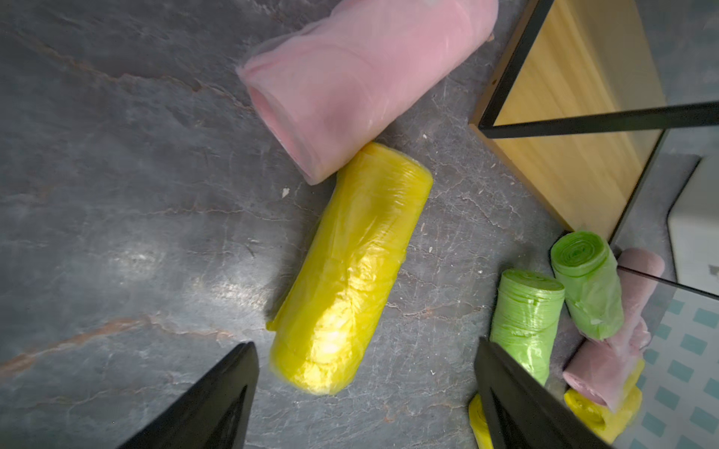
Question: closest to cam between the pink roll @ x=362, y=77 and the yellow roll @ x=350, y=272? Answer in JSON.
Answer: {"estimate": "pink roll"}

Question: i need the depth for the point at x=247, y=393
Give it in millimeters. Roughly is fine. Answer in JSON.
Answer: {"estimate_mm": 95}

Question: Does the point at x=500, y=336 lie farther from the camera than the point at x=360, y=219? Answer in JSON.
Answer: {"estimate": true}

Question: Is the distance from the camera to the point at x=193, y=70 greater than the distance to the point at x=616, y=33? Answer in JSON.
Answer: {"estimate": false}

